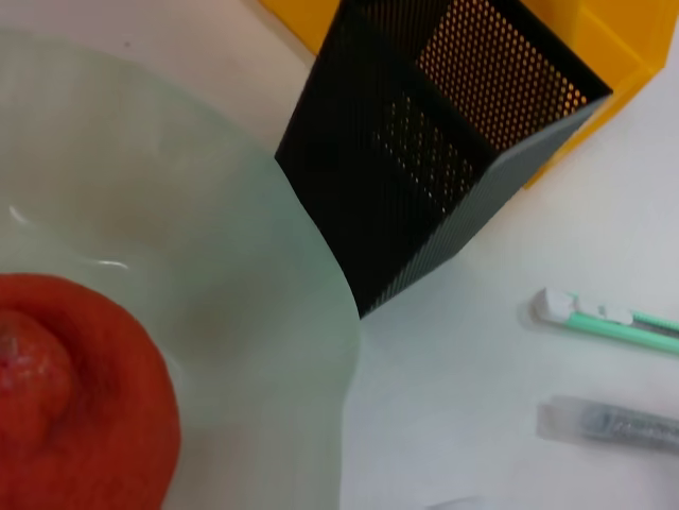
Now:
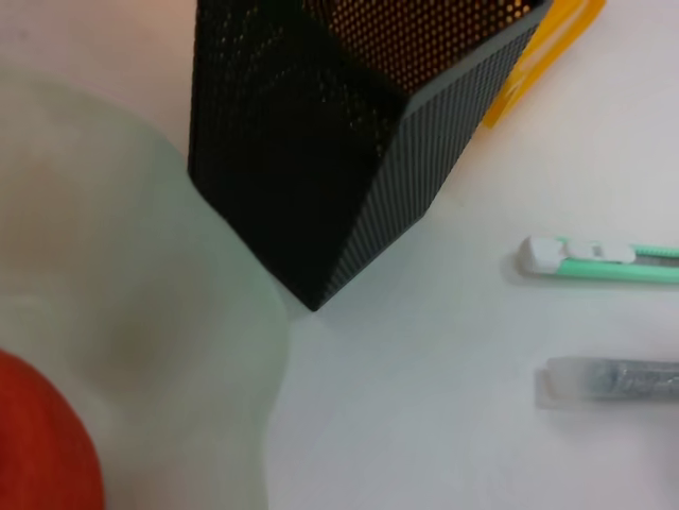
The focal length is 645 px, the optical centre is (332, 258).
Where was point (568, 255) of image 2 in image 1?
[576, 309]
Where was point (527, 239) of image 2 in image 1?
[543, 290]
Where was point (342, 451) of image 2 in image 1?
[372, 444]
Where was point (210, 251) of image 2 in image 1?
[297, 254]
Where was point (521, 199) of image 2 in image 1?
[539, 256]
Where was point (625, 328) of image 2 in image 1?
[617, 381]
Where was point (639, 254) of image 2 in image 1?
[635, 319]
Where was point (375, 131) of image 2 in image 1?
[458, 176]
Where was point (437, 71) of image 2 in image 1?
[515, 136]
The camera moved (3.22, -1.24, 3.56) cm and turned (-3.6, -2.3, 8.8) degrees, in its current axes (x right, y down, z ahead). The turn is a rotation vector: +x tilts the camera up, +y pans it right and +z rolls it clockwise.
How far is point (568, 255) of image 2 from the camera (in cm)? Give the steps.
Same point in image 1: (576, 309)
Lens distortion: small
Corrected for the turn = (576, 309) rotated by (3.6, 2.3, -8.8) degrees = (608, 229)
Parallax in x = 608 − 568 = 40 px
Pixels from centre = 608 − 332 = 276 px
Depth = (focal length × move right − pixels from centre × move ahead) / parallax = (645 × 3.22 − 276 × 3.56) / 40 = (2076.9 − 982.56) / 40 = 1094.34 / 40 = 27.4 cm
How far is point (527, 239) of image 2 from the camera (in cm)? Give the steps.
Same point in image 1: (543, 290)
Lens distortion: small
Corrected for the turn = (543, 290) rotated by (3.6, 2.3, -8.8) degrees = (571, 215)
Parallax in x = 571 − 527 = 44 px
Pixels from centre = 571 − 332 = 239 px
Depth = (focal length × move right − pixels from centre × move ahead) / parallax = (645 × 3.22 − 239 × 3.56) / 44 = (2076.9 − 850.84) / 44 = 1226.06 / 44 = 27.9 cm
